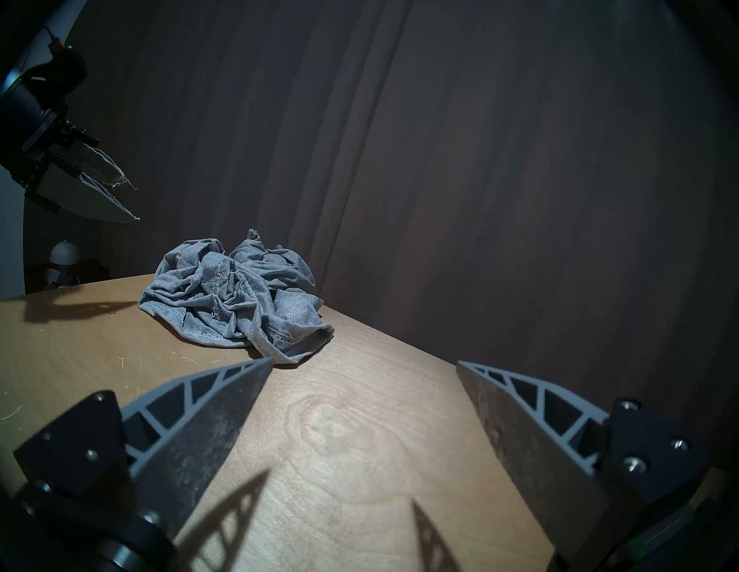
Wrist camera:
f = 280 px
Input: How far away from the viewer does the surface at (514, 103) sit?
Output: About 71.5 cm from the camera.
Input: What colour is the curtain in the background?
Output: Dark grey-brown
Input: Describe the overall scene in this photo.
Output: A crumpled piece of fabric lies on a light wooden table in front of a dark curtain. Two gripper fingers reach in from the bottom left and bottom right, and another robot gripper is visible at the upper left.
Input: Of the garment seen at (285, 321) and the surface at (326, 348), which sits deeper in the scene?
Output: The surface at (326, 348), I'd say.
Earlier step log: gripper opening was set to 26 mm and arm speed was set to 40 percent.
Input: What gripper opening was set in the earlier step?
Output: The gripper opening was set to 26 mm.
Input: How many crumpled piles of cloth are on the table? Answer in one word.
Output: One
